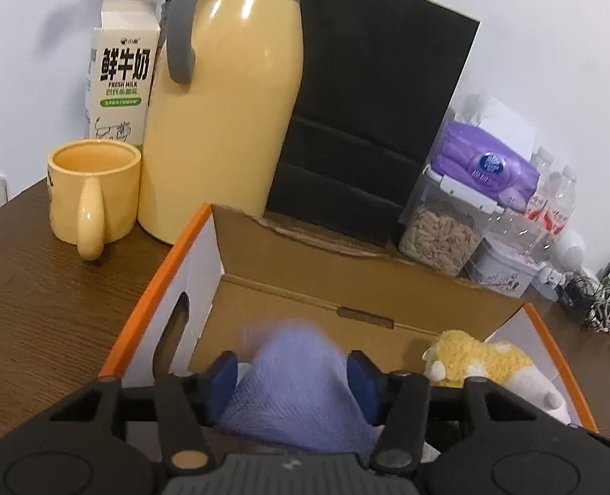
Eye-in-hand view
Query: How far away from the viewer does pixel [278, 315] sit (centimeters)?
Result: approx. 28.7 cm
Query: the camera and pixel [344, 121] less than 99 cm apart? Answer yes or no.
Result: yes
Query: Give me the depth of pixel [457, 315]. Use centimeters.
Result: approx. 31.8 cm
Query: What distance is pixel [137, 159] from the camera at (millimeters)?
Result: approx. 293 mm
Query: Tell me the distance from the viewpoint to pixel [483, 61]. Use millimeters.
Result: approx. 423 mm
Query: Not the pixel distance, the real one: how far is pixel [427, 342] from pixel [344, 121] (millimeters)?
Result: approx. 268 mm
